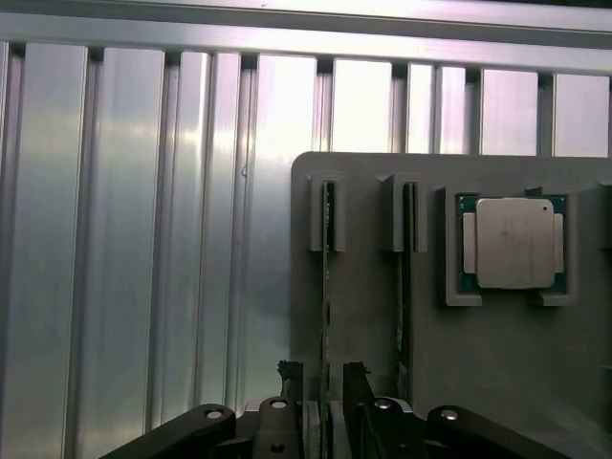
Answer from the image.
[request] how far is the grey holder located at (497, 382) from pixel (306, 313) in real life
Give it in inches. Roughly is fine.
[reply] Estimated: 4 inches.
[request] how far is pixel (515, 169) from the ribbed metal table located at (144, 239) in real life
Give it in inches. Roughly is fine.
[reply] Estimated: 8 inches.
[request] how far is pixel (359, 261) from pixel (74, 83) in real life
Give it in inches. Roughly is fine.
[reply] Estimated: 7 inches.
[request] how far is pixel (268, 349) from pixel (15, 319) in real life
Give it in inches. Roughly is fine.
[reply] Estimated: 5 inches.
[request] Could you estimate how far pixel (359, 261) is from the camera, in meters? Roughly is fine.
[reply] 0.19 meters, roughly.
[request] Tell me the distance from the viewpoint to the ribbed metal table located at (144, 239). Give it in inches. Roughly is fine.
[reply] That's 8 inches.
